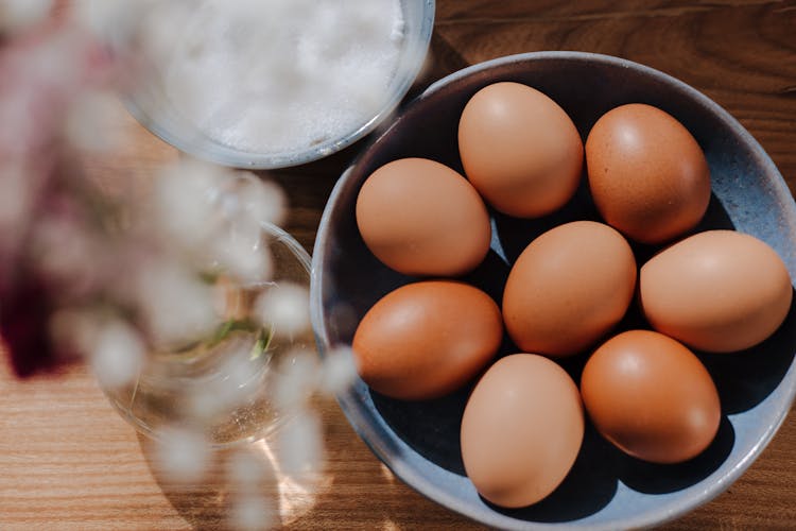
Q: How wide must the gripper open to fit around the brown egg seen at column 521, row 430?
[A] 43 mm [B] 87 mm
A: A
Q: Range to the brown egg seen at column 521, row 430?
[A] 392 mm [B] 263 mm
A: A
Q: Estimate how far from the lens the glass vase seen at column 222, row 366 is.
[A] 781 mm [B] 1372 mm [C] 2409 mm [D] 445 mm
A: D
